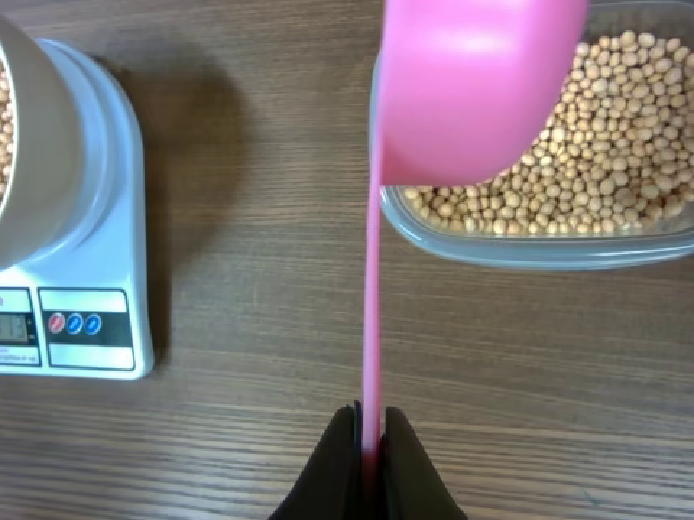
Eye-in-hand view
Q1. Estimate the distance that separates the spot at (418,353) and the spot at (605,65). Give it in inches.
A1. 7.1 inches

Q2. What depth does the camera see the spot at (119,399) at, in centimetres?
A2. 33.0 centimetres

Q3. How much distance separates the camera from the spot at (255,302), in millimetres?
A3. 303 millimetres

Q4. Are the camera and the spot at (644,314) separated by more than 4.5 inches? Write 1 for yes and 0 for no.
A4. 1

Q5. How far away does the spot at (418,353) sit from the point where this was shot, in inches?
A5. 11.0 inches

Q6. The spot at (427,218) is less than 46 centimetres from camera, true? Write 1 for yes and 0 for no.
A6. 1

